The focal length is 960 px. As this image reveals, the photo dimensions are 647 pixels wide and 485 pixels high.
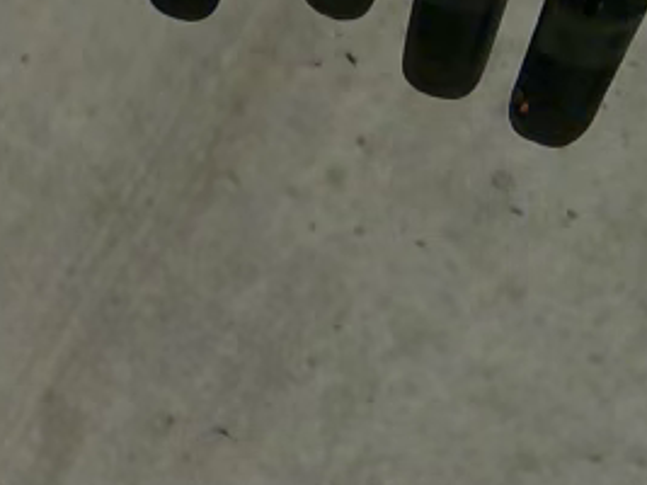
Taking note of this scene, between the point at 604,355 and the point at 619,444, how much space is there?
55 mm

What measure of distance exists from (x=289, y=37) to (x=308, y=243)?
0.141 metres

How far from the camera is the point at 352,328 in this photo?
0.643 m

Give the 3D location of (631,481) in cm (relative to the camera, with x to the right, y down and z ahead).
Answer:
(18.6, 14.7, 60.9)

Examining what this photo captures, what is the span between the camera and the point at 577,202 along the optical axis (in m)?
0.633

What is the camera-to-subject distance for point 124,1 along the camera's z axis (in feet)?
2.272

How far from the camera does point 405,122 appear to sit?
0.654 metres

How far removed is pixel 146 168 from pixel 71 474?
0.226 m

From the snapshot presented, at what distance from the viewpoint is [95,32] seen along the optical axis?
69.3cm

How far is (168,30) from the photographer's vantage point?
68.5 cm

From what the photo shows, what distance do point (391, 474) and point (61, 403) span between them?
23.7 centimetres

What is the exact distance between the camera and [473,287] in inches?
25.02

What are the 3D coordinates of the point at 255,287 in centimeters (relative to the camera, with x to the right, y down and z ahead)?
(-4.7, 3.1, 65.6)

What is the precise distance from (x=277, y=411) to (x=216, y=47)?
0.254 meters

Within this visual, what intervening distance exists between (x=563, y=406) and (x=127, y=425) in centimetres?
28.8

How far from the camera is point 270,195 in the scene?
0.662m

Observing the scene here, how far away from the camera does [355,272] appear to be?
64.7 centimetres

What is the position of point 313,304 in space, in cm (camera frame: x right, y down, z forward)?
(-0.8, 4.2, 64.9)
